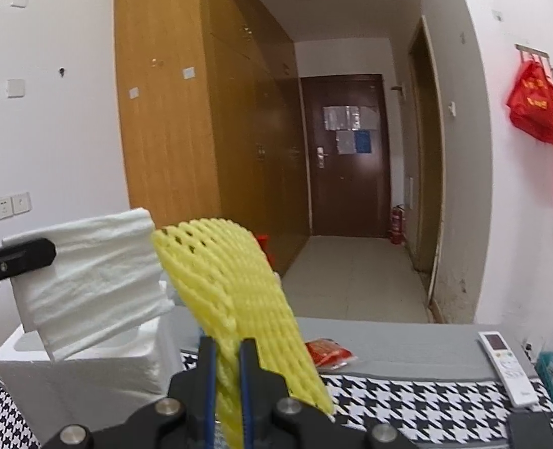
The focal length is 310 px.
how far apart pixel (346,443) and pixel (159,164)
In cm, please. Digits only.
168.2

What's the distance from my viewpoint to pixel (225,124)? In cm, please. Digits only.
160.0

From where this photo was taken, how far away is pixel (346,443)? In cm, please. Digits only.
5.9

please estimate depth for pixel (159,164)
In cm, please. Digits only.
156.7

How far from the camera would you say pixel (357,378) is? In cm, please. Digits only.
40.0

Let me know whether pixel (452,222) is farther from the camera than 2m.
no

